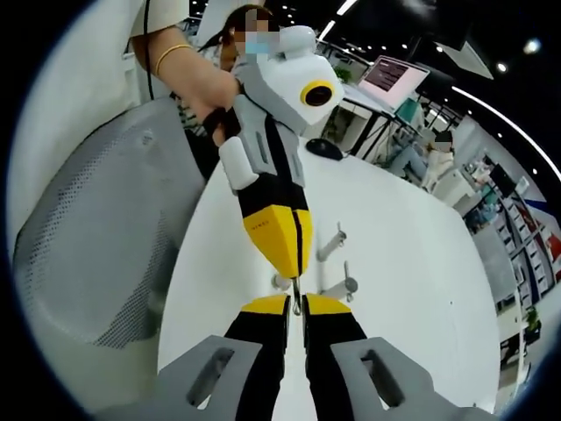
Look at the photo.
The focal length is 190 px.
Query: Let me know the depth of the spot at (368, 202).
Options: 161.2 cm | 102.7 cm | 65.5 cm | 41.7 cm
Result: 41.7 cm
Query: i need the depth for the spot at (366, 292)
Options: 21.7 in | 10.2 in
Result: 10.2 in
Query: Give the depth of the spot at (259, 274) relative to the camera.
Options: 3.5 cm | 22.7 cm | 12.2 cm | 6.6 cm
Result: 22.7 cm
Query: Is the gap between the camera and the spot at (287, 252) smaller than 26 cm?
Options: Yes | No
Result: Yes
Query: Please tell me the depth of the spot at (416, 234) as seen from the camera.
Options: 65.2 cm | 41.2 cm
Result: 41.2 cm
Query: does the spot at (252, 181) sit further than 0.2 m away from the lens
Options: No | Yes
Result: No
